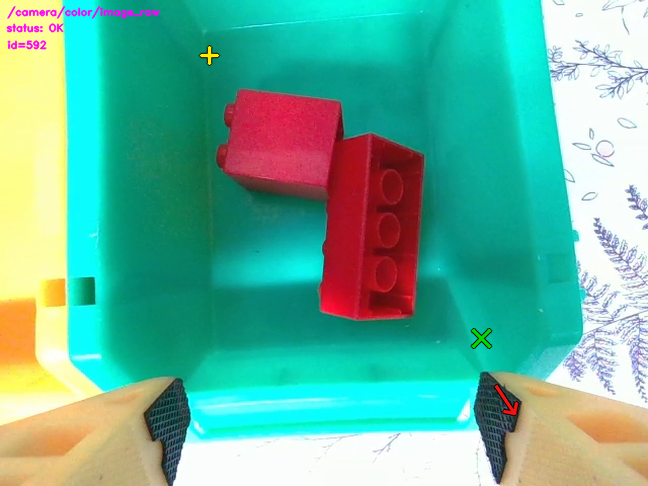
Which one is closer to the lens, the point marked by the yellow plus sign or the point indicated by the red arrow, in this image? the point indicated by the red arrow
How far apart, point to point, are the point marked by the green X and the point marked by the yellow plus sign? 16.3 centimetres
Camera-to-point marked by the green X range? 13.3 centimetres
